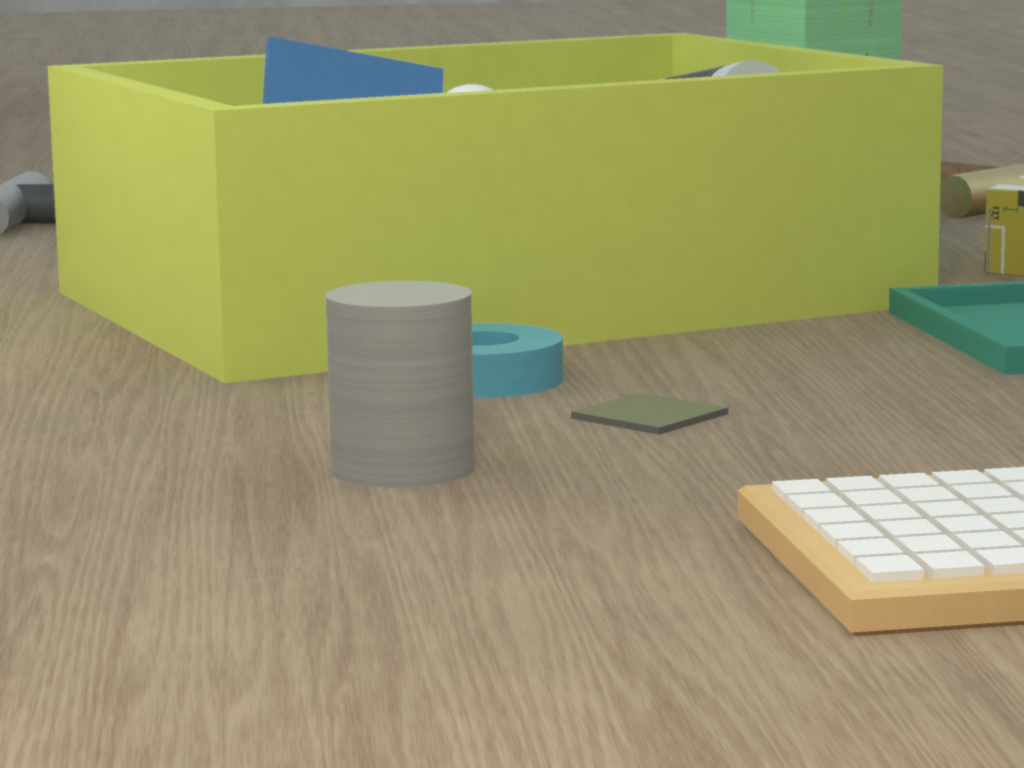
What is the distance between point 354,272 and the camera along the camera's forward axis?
1.118 meters

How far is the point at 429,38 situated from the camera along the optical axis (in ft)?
9.817

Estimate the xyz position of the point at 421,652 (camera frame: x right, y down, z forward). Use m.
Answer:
(-0.027, 0.079, 0.732)

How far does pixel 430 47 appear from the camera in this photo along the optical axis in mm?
1386

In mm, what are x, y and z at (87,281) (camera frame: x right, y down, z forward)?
(-217, -52, 1279)

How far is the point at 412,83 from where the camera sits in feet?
4.202

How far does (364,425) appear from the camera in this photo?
917 millimetres

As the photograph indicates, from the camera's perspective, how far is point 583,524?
2.843 ft

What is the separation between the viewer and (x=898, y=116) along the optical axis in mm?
1231

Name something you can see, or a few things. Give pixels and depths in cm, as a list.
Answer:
- tile (649, 413): 101.8 cm

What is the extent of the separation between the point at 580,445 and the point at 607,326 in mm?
209

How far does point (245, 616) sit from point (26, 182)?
0.864m

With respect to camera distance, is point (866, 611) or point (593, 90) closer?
point (866, 611)

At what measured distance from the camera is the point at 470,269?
114.4 centimetres

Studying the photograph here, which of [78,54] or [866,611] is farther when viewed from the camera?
[78,54]

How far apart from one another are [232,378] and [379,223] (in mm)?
96

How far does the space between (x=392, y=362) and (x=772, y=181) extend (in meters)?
0.353

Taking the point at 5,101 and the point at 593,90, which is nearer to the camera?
the point at 593,90
